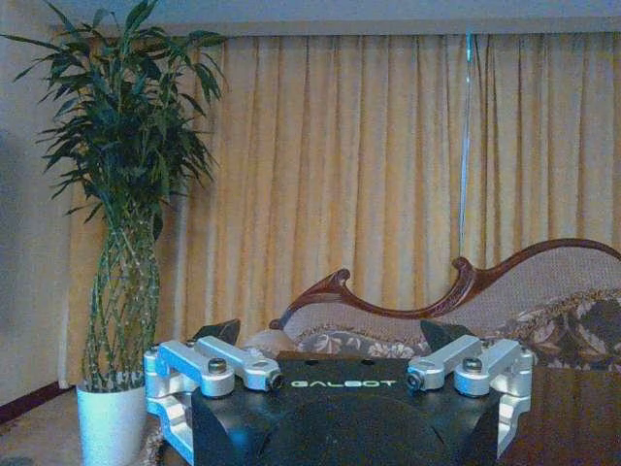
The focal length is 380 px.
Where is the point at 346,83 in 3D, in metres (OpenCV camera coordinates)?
(0.210, -0.971, 2.391)

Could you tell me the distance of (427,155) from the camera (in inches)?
91.75

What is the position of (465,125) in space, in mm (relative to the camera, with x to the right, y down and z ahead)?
(929, -683, 2323)

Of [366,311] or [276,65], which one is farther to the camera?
[276,65]

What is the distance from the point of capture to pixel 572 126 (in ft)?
7.524

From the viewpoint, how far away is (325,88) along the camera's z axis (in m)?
2.399

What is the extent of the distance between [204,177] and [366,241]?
3.626 ft

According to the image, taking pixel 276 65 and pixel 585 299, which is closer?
pixel 585 299

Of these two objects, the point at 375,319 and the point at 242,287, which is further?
the point at 242,287

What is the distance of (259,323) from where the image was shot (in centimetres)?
238.6

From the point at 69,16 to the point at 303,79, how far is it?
140.7 cm

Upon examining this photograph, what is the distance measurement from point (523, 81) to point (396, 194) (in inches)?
41.48

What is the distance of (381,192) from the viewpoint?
7.706 feet

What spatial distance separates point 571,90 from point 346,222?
158.4 cm

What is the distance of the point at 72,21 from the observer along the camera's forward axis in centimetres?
224.5

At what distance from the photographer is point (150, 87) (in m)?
2.028

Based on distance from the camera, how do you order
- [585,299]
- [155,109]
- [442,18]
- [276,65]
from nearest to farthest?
[585,299]
[155,109]
[442,18]
[276,65]

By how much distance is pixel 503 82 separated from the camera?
2337mm

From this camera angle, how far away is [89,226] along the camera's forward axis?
2.507 m

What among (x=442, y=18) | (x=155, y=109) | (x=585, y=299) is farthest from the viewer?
(x=442, y=18)

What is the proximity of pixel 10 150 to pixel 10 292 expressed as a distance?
78.2 centimetres

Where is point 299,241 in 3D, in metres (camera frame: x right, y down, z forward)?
(-0.088, 0.025, 2.381)

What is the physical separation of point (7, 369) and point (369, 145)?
2.438 meters
